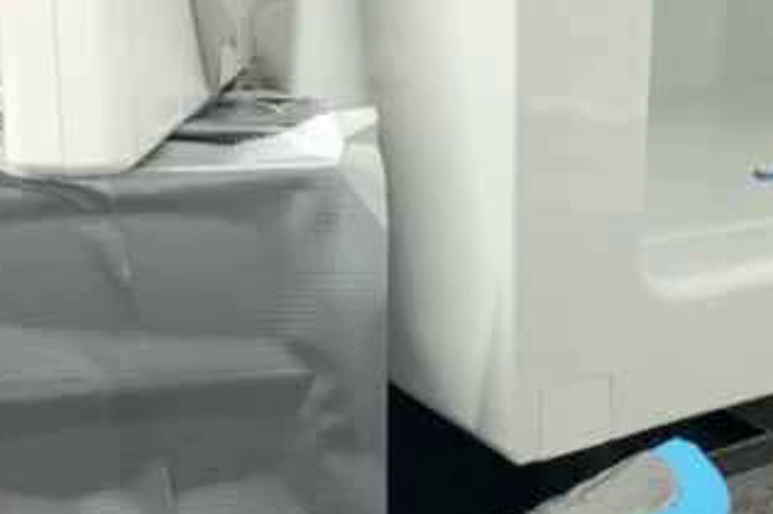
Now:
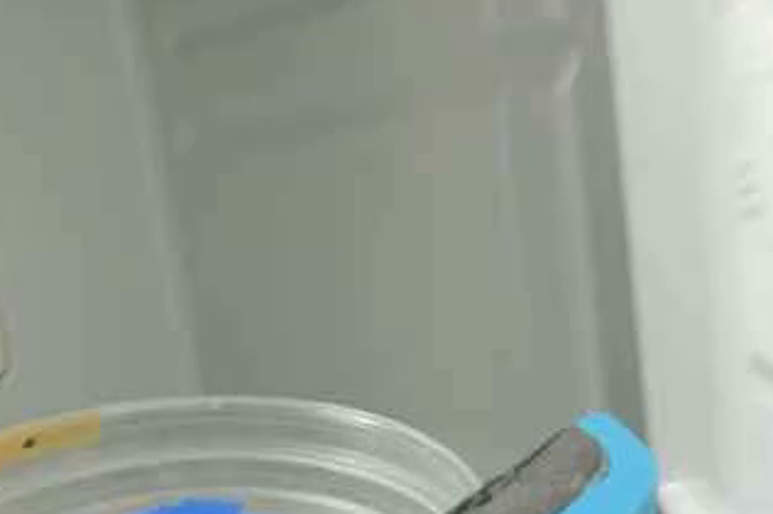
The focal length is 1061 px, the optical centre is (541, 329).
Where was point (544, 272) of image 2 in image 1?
out of view
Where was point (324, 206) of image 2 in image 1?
out of view
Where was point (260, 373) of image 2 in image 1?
out of view
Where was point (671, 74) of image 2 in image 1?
out of view
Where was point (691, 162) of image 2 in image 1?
out of view
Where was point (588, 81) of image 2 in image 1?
out of view
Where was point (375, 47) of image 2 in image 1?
out of view
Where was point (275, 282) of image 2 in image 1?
out of view
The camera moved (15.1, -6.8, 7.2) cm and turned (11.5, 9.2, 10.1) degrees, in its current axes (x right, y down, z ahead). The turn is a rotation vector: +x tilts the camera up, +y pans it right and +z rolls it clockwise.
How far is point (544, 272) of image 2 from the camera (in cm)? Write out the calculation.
In image 1: out of view, so can't triangulate
Estimated depth ≈ 34.9 cm
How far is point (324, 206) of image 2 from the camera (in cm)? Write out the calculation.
In image 1: out of view, so can't triangulate
Estimated depth ≈ 43.2 cm
